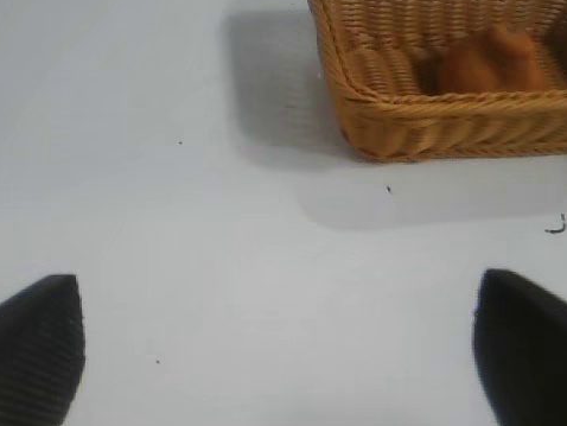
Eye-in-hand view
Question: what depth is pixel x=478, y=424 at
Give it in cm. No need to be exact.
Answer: 36

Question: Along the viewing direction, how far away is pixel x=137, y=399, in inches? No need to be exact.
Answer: 14

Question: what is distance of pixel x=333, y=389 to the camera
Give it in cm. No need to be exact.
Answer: 37

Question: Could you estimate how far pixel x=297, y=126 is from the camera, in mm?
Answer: 492

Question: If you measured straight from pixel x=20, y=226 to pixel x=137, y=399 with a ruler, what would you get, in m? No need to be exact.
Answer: 0.15

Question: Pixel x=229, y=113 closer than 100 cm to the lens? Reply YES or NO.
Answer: YES

